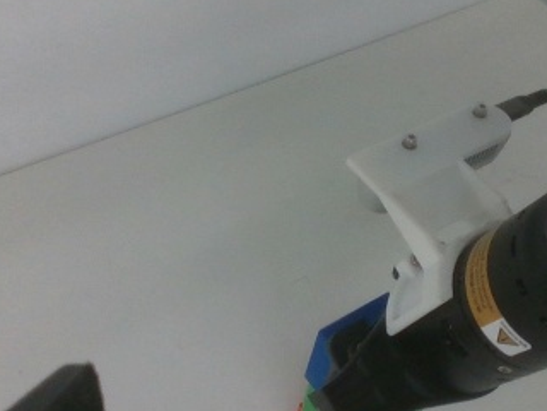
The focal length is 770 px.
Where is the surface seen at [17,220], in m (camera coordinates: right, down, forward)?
(-0.210, 0.012, 0.657)

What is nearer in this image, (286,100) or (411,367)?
(411,367)

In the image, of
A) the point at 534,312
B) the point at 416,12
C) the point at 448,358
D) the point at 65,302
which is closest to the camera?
the point at 534,312

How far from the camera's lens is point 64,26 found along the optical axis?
59.7cm

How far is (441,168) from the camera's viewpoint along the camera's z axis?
32.3cm

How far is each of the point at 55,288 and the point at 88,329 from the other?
0.155 feet

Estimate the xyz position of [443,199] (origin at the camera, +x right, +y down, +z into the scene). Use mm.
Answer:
(70, -3, 315)

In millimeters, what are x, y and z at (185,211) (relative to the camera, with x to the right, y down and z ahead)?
(-76, 5, 673)

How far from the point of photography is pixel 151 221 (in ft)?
2.177

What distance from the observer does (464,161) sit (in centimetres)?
32.7

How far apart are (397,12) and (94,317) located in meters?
0.441

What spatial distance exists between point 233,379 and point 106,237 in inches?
6.65

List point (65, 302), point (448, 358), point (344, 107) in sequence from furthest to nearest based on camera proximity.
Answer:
1. point (344, 107)
2. point (65, 302)
3. point (448, 358)

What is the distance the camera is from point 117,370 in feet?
1.881

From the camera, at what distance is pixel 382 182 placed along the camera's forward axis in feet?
1.039

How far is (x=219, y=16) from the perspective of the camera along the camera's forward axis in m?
0.673

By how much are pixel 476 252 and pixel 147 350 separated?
0.354 m

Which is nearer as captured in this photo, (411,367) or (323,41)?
(411,367)

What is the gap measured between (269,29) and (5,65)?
23.8cm

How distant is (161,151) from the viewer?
0.715m

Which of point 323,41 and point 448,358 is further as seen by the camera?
point 323,41

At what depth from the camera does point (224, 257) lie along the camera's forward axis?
644mm

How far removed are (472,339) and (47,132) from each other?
1.571 feet
